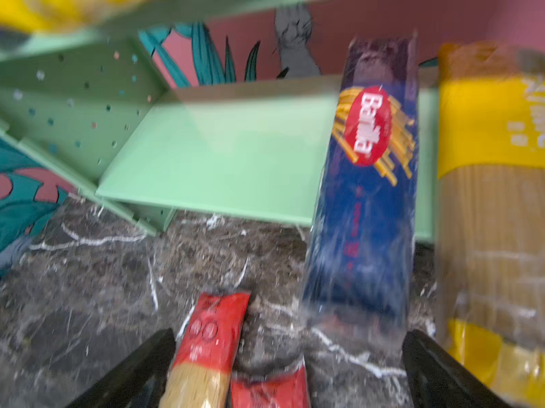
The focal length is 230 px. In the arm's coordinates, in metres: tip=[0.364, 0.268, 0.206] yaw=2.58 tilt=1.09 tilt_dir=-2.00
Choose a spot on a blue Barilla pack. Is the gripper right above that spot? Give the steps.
Blue Barilla pack: at (361, 247)
Spot straight below the gripper: (328, 365)
Error right in the picture ≈ 0.040 m
Error up in the picture ≈ 0.044 m
Picture right, in the arm's axes = (cos(yaw), sin(yaw)) = (cos(2.58), sin(2.58)) = (-0.846, 0.533)
Picture up, in the arm's axes = (-sin(yaw), cos(yaw)) = (-0.533, -0.846)
Move = error right × picture right + error up × picture up = 0.040 × (-0.846, 0.533) + 0.044 × (-0.533, -0.846) = (-0.057, -0.016) m
Goal = tip + move = (0.364, 0.268) + (-0.057, -0.016) = (0.307, 0.252) m
Length of the move = √((-0.057)² + (-0.016)²) = 0.059 m
Lined up (within 0.02 m)? 0.059 ≥ 0.02, so no
